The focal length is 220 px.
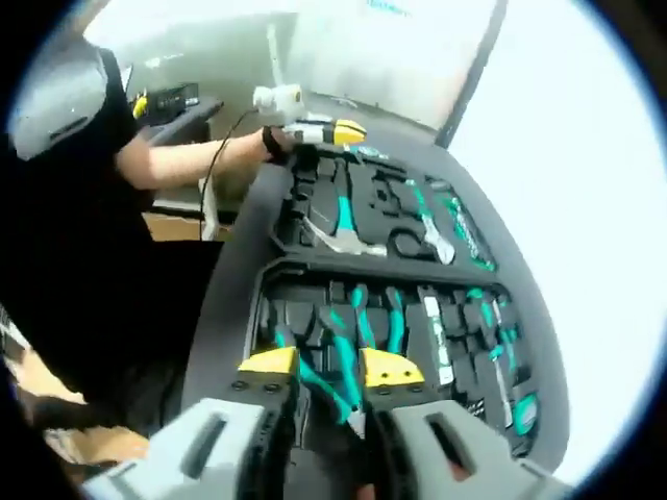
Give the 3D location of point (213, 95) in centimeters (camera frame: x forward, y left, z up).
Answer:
(69.8, 52.6, 68.5)

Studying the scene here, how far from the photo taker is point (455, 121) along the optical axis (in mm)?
752

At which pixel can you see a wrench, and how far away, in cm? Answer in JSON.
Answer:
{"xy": [430, 231], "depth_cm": 31.6}

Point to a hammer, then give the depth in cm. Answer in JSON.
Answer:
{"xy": [340, 231], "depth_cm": 27.4}

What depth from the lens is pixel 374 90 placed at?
0.723 metres

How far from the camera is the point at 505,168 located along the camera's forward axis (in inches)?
20.58

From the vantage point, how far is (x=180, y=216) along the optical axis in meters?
1.051

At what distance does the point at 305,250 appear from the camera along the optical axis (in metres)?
0.234

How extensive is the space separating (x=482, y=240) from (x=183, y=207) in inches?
51.59

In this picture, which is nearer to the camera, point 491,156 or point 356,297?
point 356,297

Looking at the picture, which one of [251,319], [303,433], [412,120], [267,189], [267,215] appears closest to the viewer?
[303,433]

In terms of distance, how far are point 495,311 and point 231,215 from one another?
127.2cm

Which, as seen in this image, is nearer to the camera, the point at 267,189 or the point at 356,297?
the point at 356,297

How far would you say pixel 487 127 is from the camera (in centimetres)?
58.7

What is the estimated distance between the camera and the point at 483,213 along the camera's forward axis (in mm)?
468

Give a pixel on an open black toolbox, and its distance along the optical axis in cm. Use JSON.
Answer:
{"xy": [273, 273], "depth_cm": 21.5}

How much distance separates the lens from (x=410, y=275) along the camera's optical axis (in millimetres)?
246

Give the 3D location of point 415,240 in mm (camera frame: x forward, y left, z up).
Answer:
(296, -119, 13)

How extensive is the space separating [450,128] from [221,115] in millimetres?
1047

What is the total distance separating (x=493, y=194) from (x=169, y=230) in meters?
1.534
